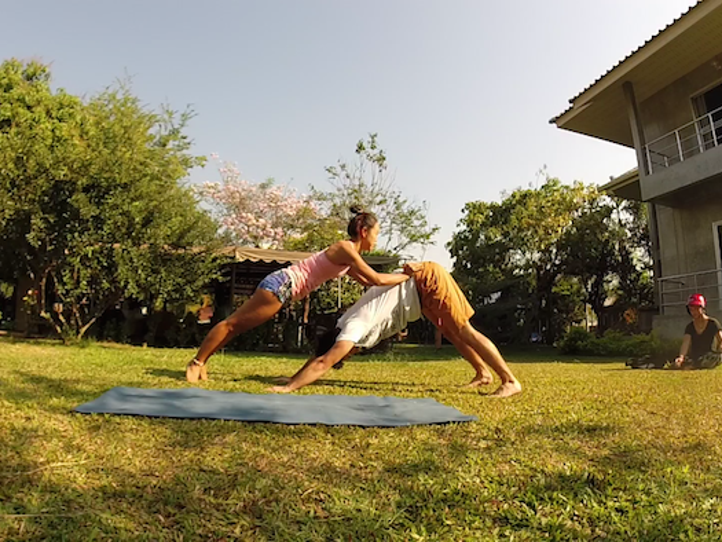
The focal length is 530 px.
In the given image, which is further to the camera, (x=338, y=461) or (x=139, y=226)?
(x=139, y=226)

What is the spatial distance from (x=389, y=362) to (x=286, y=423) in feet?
20.2

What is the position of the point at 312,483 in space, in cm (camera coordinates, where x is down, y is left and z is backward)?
(77, 18, -193)

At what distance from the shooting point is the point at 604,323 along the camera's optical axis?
18.8m

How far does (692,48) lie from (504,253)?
30.7ft

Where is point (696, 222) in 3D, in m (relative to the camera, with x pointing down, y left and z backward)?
(-1.09, -7.46, -12.17)

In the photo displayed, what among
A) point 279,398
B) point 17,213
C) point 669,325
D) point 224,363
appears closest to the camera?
point 279,398

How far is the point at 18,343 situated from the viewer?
9.31 metres

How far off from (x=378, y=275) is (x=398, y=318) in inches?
18.2

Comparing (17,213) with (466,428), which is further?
(17,213)

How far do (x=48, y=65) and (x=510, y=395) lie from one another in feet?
70.8

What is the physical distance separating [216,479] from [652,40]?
12706 mm

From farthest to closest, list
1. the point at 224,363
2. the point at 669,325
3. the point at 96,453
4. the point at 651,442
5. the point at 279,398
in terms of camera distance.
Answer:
1. the point at 669,325
2. the point at 224,363
3. the point at 279,398
4. the point at 651,442
5. the point at 96,453

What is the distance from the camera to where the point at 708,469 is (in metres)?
2.24

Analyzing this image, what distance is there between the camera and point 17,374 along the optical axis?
13.7 feet

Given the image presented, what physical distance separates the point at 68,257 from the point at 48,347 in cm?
175

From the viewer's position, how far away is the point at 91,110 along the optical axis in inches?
567

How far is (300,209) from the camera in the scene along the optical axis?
88.1 ft

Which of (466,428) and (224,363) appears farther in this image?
(224,363)

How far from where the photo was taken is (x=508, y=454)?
237 cm

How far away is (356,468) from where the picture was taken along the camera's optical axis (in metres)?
2.13

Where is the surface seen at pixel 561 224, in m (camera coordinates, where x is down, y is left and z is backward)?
(-1.61, -7.02, -18.99)

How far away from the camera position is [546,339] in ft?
64.6
